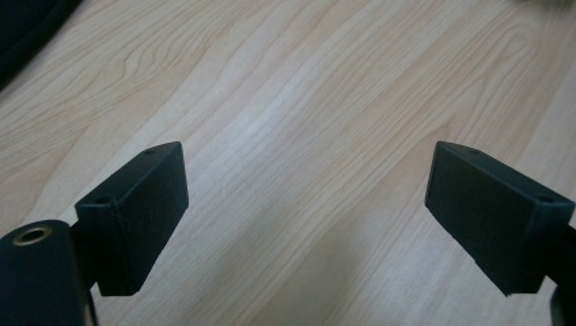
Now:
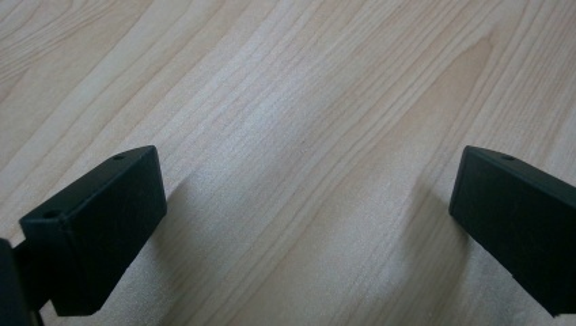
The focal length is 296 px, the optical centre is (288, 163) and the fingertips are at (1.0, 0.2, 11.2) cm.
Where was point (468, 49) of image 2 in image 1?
[430, 133]
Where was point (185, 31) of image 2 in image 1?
[213, 103]
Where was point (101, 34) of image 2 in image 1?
[146, 100]
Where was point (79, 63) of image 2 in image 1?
[128, 123]
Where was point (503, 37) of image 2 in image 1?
[458, 125]
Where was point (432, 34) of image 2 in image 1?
[404, 119]
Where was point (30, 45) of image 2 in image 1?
[91, 105]
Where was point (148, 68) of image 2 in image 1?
[182, 131]
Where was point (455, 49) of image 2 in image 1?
[421, 133]
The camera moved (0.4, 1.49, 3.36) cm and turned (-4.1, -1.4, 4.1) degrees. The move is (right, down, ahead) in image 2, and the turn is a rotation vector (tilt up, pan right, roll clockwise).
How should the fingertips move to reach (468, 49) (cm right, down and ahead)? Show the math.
Same point in image 1: (430, 133)
Lens distortion: small
With the camera's turn undone = (430, 133) rotated by (4.1, 1.4, -4.1) degrees = (437, 100)
Parallax in y = 100 − 49 = 51 px
Pixels from centre = 100 − 163 = -63 px
Depth = (focal length × move down − pixels from centre × move ahead) / parallax = (296 × 1.49 − (-63) × 3.36) / 51 = (441.04 − (-211.68)) / 51 = 652.72 / 51 = 12.8 cm
Right of the camera = (x − centre x) × depth / focal length = (468 − 288) × 12.8 / 296 = 7.8 cm
Down from the camera = (y − centre y) × depth / focal length = (49 − 163) × 12.8 / 296 = -4.9 cm
From the fingertips = (right, down, depth) − fingertips = (7.8, -4.9, 12.8) − (1.0, 0.2, 11.2) = (6.8, -5.1, 1.6) cm
Between the fingers? no
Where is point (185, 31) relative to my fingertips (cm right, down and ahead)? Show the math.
Same point in image 1: (213, 103)
Lens distortion: small
With the camera's turn undone = (213, 103) rotated by (4.1, 1.4, -4.1) degrees = (215, 86)
Parallax in y = 86 − 31 = 55 px
Pixels from centre = 86 − 163 = -77 px
Depth = (focal length × move down − pixels from centre × move ahead) / parallax = (296 × 1.49 − (-77) × 3.36) / 55 = (441.04 − (-258.72)) / 55 = 699.76 / 55 = 12.7 cm
Right of the camera = (x − centre x) × depth / focal length = (185 − 288) × 12.7 / 296 = -4.4 cm
Down from the camera = (y − centre y) × depth / focal length = (31 − 163) × 12.7 / 296 = -5.7 cm
From the fingertips = (right, down, depth) − fingertips = (-4.4, -5.7, 12.7) − (1.0, 0.2, 11.2) = (-5.4, -5.9, 1.5) cm
Between the fingers? no
